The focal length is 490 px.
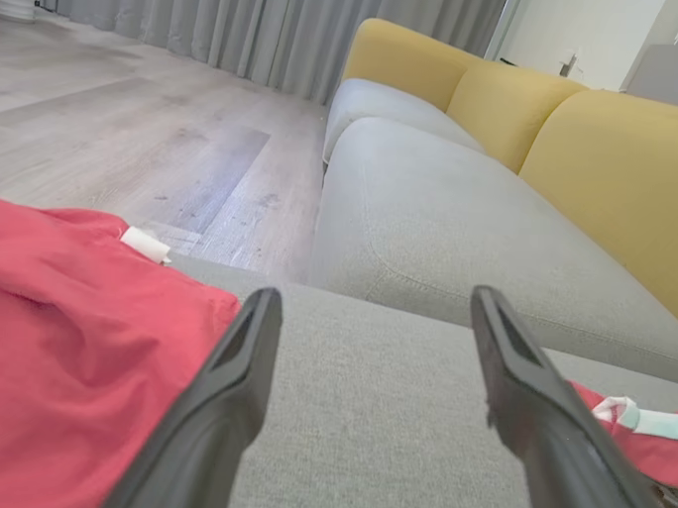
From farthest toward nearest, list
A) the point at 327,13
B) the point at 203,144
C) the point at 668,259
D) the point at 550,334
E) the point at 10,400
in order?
the point at 327,13 → the point at 203,144 → the point at 668,259 → the point at 550,334 → the point at 10,400

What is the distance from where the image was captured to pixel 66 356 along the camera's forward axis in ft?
0.628

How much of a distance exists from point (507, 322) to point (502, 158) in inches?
69.61

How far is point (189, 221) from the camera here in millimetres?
1266

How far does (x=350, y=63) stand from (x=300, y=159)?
0.946 meters

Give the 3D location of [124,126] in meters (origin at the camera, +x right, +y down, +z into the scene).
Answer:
(-0.750, -0.449, 1.756)

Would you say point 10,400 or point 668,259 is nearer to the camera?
point 10,400

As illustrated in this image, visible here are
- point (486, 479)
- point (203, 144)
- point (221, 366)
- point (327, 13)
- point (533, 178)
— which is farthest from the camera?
point (327, 13)

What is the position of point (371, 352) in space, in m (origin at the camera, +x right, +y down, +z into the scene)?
(0.022, 0.067, 0.330)

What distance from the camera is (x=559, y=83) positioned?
1.634 metres

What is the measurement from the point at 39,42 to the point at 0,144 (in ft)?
4.751

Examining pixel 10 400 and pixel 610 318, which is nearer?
pixel 10 400

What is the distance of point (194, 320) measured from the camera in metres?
0.253

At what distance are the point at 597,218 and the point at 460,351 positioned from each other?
90.9 cm

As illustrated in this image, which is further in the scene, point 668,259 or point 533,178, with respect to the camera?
point 533,178

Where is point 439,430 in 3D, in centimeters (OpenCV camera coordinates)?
(5.8, 10.1, 27.1)

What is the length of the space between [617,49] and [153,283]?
2.085 meters

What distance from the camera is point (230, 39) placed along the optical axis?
11.190ft

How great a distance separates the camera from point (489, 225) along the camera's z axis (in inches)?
29.78

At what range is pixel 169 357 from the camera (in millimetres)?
214

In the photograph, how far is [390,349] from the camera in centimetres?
34.4

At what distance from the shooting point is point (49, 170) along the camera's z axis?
1.279 m

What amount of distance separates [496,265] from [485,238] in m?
0.068
